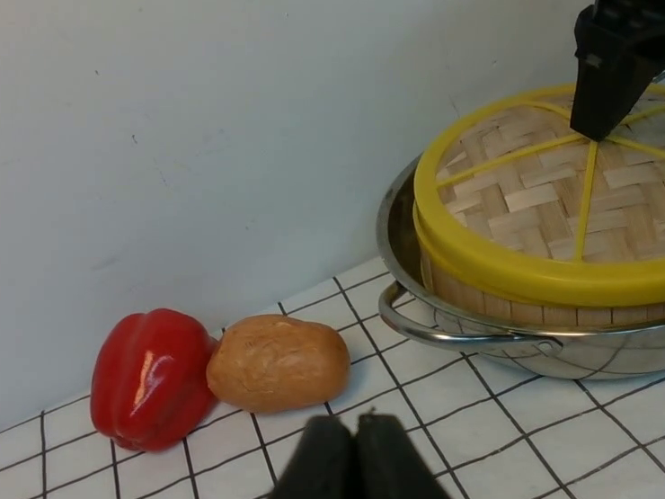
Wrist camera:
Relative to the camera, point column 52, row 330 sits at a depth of 23in.
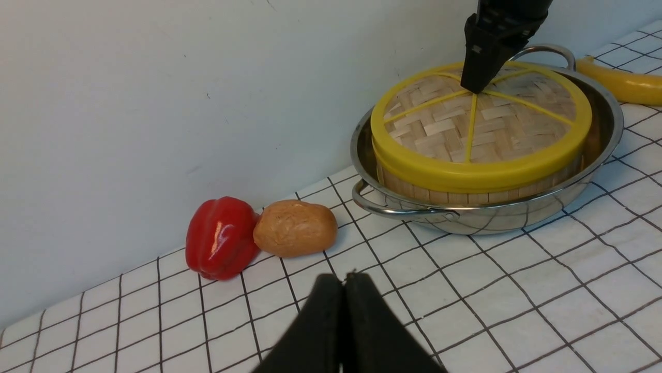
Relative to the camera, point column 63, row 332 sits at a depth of 21in.
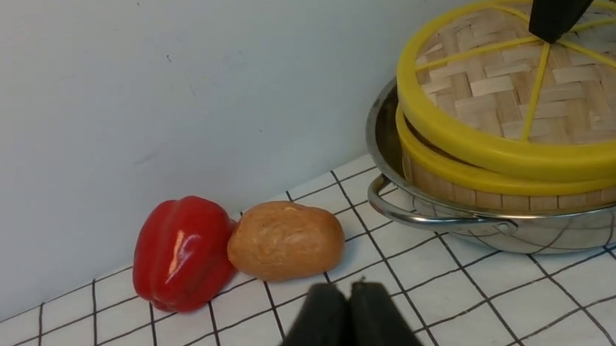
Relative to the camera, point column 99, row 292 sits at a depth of 23in.
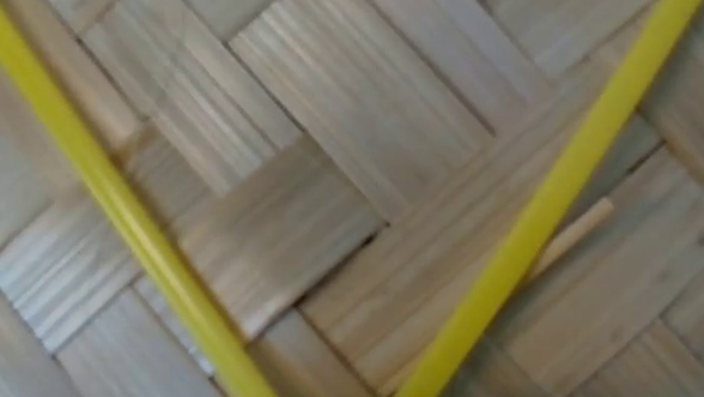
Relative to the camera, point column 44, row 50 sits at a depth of 6in.
